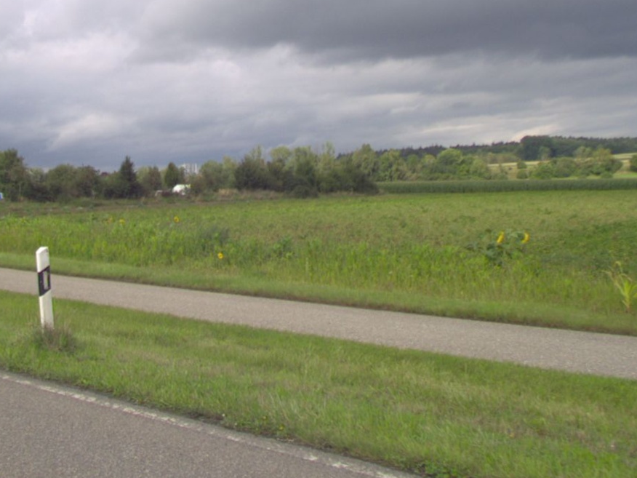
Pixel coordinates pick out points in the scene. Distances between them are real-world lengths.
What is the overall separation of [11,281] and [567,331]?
11.5 meters

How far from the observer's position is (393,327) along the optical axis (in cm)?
1014

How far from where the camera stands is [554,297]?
38.4 ft

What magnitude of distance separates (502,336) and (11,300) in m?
7.90

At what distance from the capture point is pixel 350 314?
1110cm

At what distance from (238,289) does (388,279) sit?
2663mm

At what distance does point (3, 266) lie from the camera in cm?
1779

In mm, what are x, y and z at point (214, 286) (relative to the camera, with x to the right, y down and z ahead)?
(-1923, 858, 13357)

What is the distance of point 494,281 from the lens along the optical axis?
11942mm

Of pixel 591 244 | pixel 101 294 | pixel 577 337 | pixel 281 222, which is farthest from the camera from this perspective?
pixel 281 222

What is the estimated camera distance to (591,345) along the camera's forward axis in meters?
9.09

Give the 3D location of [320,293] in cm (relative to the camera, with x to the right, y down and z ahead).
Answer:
(0, 90, 1269)

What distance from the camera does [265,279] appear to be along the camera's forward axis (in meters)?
14.0

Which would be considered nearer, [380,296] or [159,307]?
[159,307]

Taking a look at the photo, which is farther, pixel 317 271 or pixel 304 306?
pixel 317 271

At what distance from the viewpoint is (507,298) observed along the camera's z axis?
38.4 ft

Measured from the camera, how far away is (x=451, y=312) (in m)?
10.8

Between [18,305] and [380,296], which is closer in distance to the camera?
[18,305]

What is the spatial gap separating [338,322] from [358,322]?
0.30 meters

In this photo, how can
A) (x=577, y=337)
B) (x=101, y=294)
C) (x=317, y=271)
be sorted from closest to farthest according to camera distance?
(x=577, y=337) → (x=101, y=294) → (x=317, y=271)

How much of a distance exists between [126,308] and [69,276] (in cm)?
488

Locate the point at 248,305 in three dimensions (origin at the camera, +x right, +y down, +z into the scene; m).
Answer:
(-1.17, 1.08, 12.02)

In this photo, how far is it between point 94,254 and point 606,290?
35.5ft
